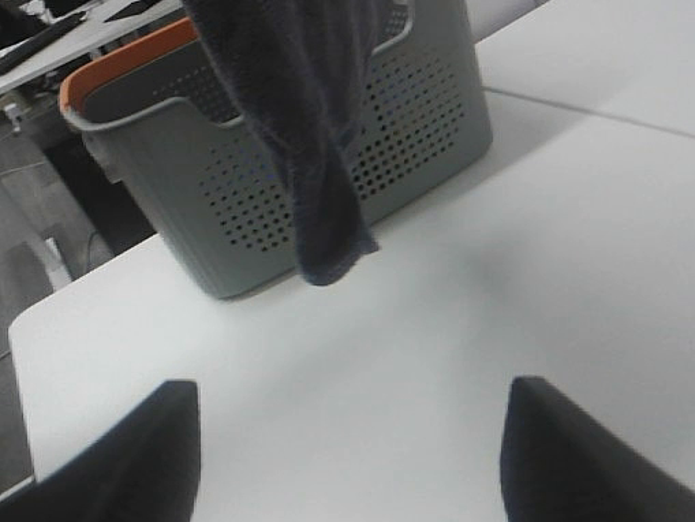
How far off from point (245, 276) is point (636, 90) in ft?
1.375

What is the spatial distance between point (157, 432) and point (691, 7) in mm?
855

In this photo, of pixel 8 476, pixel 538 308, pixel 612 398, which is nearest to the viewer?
pixel 612 398

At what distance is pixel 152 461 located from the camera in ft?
0.307

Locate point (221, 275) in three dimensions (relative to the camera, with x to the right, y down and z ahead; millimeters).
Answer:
(-107, 12, 580)

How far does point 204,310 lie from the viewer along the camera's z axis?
1.992ft

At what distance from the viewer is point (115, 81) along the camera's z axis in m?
0.712

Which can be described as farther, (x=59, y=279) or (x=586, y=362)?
(x=59, y=279)

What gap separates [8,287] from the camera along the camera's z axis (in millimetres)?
2283

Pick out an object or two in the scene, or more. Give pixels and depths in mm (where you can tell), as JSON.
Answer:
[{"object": "grey perforated basket", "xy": [432, 96], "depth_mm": 595}, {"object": "towel", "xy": [296, 82]}]

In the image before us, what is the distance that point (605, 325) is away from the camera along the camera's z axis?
0.444m

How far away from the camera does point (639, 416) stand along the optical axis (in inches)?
15.12

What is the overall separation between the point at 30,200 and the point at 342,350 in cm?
266.9

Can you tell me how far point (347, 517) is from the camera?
0.392m

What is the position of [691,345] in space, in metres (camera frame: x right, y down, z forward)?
(0.205, 0.050, 0.410)

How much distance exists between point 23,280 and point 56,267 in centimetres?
18.6

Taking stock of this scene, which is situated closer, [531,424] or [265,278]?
[531,424]

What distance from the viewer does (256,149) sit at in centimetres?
53.0
